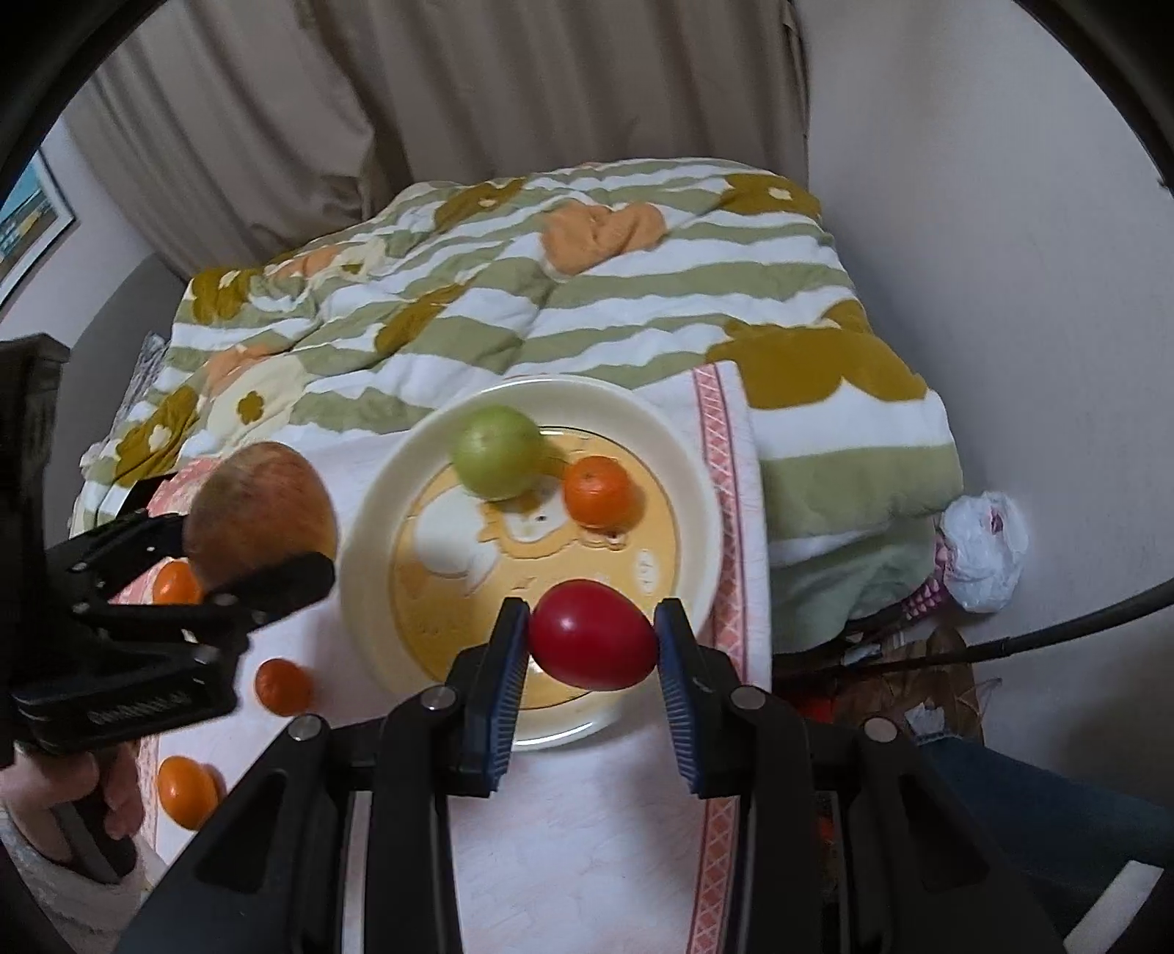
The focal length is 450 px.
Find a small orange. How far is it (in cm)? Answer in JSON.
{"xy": [599, 490], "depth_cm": 21.6}
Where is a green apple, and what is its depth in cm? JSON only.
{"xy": [500, 453], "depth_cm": 22.2}
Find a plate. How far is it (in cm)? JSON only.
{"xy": [382, 514], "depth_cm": 24.9}
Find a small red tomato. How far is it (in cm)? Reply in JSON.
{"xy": [591, 644], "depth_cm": 10.3}
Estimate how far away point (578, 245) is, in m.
0.663
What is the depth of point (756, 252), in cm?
59.6
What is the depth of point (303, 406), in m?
0.656
